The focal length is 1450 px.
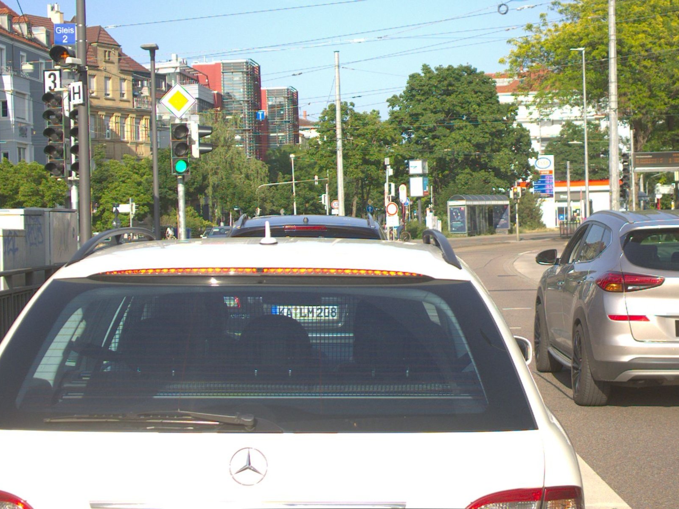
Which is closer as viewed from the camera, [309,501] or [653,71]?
[309,501]

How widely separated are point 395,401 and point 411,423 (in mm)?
157

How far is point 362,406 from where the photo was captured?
355 centimetres

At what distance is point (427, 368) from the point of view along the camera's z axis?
3444 mm

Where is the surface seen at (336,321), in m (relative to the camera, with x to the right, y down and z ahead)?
(-0.01, 0.17, 3.69)

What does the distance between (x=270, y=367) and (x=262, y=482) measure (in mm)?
318

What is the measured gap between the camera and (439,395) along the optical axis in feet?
12.0

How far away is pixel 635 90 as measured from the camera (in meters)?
67.9

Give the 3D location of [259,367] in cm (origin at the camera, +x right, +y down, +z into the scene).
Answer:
(-19, 27, 349)

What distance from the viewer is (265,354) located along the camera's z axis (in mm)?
3536

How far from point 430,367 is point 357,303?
248 mm

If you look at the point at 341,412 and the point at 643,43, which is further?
the point at 643,43

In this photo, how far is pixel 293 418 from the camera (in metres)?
3.46

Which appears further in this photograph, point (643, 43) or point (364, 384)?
point (643, 43)

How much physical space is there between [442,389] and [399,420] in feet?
0.90

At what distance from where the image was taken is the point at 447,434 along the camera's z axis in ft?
11.2

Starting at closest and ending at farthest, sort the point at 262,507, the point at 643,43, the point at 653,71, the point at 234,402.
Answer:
the point at 262,507
the point at 234,402
the point at 643,43
the point at 653,71

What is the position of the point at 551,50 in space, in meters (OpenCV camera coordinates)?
(10.22, -9.81, 70.07)

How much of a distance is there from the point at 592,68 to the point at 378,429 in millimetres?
67096

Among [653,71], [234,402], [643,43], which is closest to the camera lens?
[234,402]

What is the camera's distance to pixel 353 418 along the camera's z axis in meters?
3.39

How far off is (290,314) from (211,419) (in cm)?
35

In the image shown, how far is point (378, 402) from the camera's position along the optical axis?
151 inches
